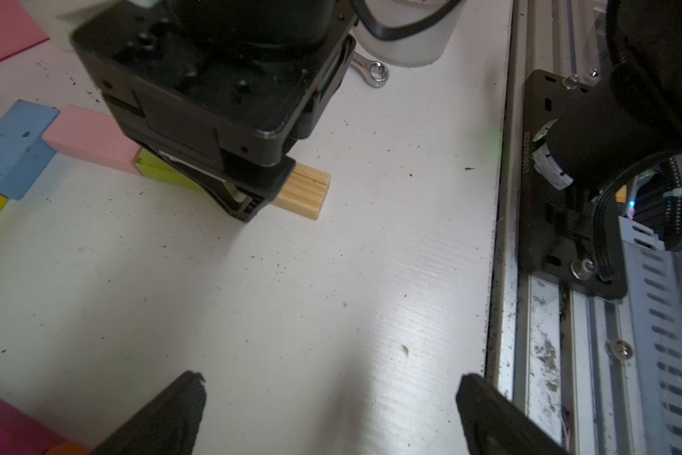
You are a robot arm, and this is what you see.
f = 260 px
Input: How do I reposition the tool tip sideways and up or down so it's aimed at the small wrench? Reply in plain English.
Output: To face the small wrench head-on, the hand should translate 0.035 meters to the right and 0.106 meters up.
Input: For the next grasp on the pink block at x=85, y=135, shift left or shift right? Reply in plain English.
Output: Relative to the end effector, the pink block at x=85, y=135 falls on the left.
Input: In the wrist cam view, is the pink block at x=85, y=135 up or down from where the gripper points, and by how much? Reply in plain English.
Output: Seen from the wrist camera, the pink block at x=85, y=135 sits off the gripper axis vertically, at 0.065 meters up.
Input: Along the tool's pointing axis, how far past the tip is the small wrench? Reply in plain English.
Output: In the gripper's forward direction, the gap from the tips to the small wrench measures 0.207 meters.
